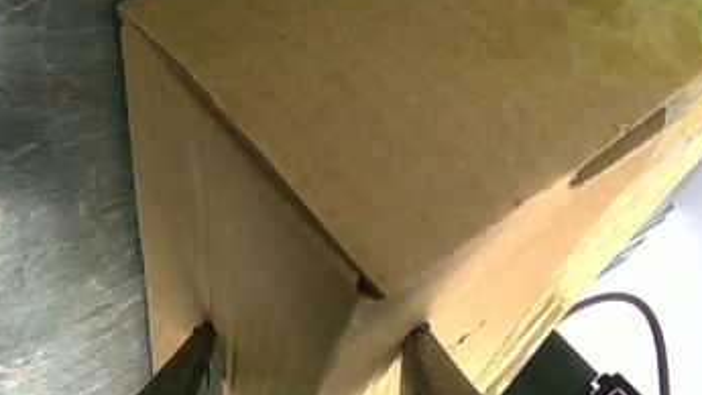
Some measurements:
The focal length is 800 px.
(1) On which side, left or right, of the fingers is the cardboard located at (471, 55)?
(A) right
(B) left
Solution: A
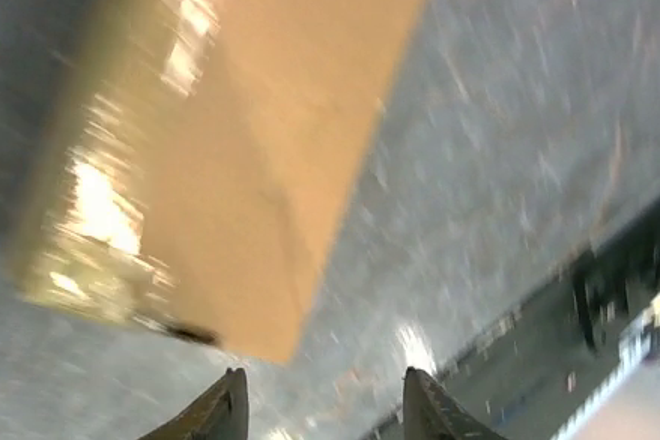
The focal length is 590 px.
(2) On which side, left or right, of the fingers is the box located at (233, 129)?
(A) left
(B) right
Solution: A
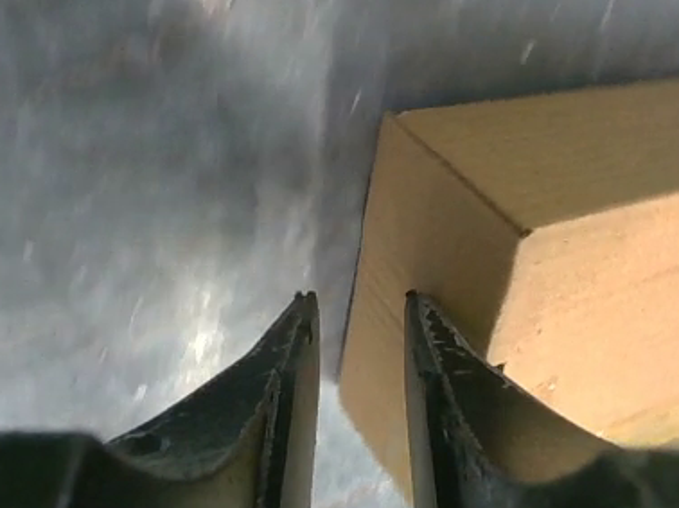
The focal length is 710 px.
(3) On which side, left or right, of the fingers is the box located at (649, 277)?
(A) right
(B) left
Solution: A
